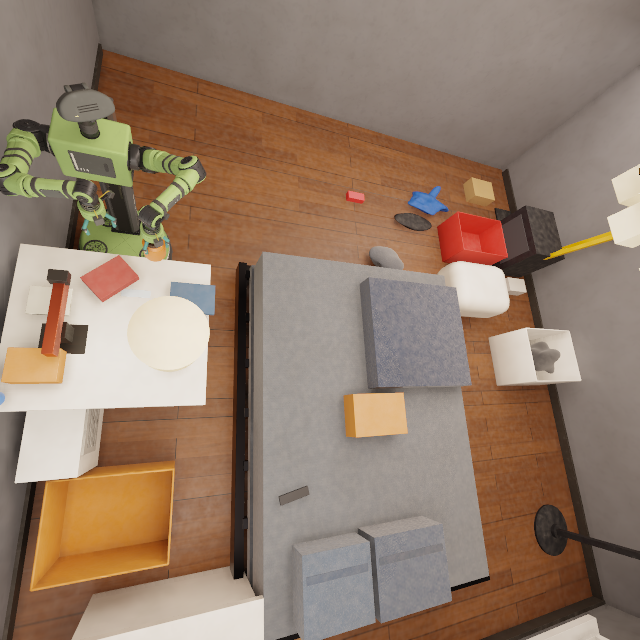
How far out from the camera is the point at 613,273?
335.8cm

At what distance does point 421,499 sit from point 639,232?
1943 mm

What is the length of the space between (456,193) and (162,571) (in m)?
4.531

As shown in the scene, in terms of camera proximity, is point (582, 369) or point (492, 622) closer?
point (492, 622)

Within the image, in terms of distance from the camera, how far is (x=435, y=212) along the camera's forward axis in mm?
3826

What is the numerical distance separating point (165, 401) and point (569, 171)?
458.9 cm

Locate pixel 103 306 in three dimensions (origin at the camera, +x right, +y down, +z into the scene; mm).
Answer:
(-1034, -64, 1641)

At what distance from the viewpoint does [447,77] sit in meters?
3.294

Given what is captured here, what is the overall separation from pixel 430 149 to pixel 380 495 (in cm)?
388.0

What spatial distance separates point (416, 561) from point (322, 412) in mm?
984

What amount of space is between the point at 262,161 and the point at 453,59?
196.6 cm

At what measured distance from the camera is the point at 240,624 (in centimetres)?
173.5

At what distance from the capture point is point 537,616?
306.3cm

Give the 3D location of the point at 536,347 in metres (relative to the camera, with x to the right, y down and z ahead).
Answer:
(2.213, 0.281, 3.513)

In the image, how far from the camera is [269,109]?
3.406 meters

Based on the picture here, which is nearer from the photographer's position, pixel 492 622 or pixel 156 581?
pixel 156 581

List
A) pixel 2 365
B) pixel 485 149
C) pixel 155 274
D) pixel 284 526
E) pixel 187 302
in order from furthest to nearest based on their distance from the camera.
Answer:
1. pixel 485 149
2. pixel 284 526
3. pixel 155 274
4. pixel 2 365
5. pixel 187 302

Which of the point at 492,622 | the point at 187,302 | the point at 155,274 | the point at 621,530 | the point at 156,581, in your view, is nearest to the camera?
the point at 187,302

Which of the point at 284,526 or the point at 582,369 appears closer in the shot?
the point at 284,526

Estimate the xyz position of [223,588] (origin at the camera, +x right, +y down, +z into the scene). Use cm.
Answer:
(-55.9, 155.4, 198.9)

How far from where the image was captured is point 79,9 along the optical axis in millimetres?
2319

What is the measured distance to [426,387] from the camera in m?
2.545

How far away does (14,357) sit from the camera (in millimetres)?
1392
